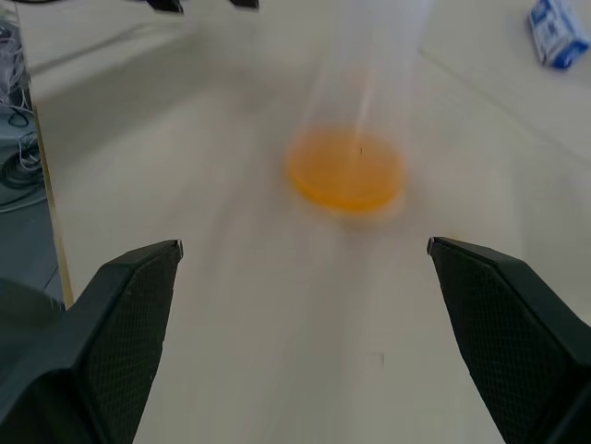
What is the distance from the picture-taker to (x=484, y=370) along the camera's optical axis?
0.244ft

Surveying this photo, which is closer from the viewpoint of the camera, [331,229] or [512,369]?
[512,369]

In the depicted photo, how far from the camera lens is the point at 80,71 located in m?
0.334

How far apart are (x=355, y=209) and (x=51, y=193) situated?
0.207 meters

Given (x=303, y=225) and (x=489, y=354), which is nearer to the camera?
(x=489, y=354)

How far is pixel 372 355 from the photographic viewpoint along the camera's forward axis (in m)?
0.179

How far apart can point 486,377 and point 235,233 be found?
17.8cm

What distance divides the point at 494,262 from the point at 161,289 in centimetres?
7.4

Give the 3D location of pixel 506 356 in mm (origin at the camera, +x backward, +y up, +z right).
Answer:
(-68, -25, 41)

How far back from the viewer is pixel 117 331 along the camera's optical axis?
0.207 ft

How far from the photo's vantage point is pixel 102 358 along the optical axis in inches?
2.29

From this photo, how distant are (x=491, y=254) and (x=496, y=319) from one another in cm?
1.5

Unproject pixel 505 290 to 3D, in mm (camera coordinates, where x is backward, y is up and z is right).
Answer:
(-68, -13, 41)

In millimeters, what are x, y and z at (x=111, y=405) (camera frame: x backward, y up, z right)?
(-61, -31, -30)

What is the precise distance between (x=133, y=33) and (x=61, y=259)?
277 mm

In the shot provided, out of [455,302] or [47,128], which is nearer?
[455,302]

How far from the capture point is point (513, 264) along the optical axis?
0.242 feet

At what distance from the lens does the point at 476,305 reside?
3.07 inches

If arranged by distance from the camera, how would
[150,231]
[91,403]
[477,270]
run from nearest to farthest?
[91,403] → [477,270] → [150,231]

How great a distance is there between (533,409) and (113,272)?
0.081 m

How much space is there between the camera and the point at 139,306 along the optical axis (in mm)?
72

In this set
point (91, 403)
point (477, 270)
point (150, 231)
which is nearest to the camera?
point (91, 403)

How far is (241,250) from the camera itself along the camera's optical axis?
225 millimetres
